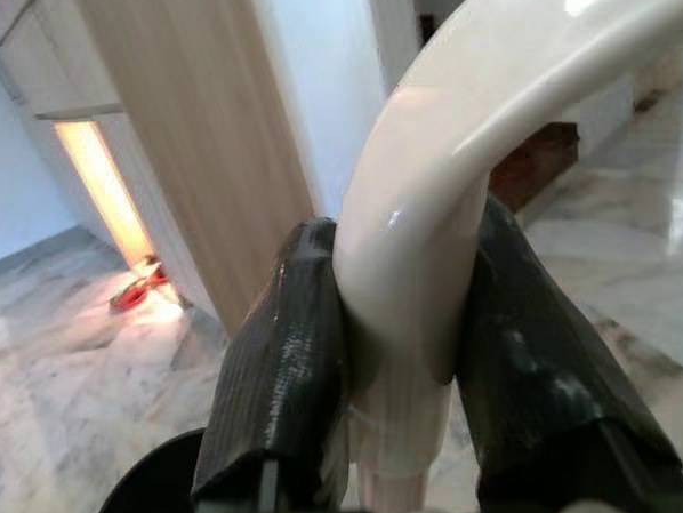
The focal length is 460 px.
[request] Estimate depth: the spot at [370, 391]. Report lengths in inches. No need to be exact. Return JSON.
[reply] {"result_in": 3}
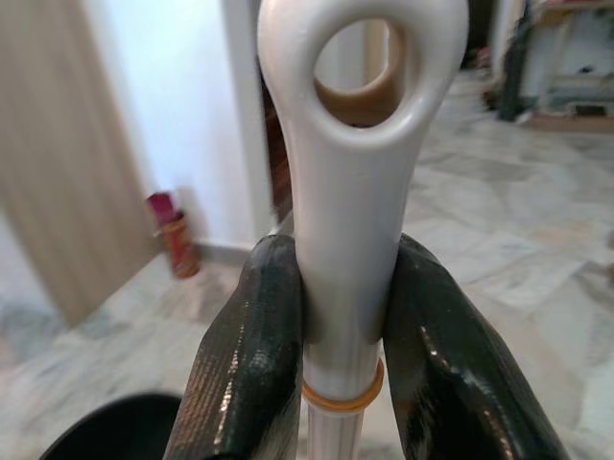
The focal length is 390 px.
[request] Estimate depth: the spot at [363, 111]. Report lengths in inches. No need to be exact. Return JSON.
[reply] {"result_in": 3}
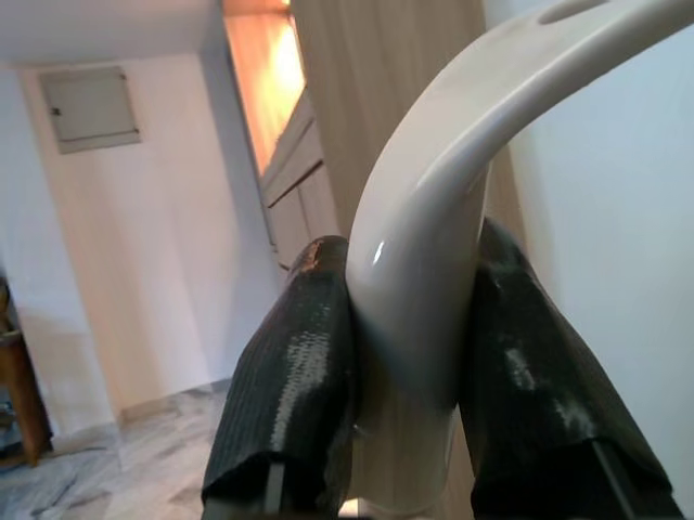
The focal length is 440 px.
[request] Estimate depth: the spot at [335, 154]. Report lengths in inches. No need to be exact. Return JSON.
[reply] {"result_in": 35}
